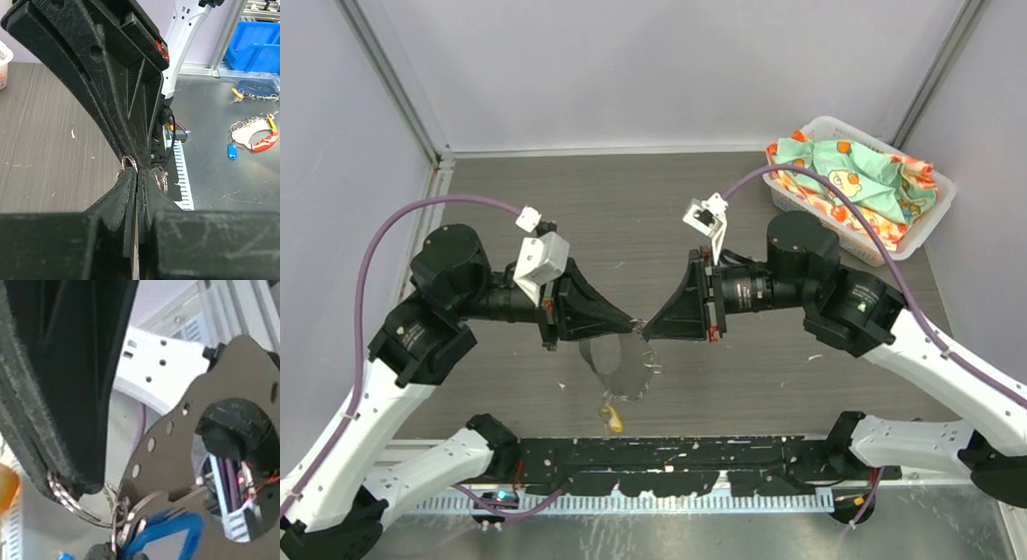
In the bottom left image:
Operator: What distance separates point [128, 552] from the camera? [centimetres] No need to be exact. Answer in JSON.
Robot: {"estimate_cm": 14}
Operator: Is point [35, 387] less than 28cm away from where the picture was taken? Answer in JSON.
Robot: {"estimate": true}
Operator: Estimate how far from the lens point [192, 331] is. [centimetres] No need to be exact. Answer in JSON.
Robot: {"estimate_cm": 77}
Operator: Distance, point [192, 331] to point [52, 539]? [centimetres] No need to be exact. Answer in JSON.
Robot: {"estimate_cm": 34}
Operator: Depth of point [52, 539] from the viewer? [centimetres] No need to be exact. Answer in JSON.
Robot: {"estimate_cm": 77}
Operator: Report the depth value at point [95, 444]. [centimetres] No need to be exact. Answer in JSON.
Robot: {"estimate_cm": 15}
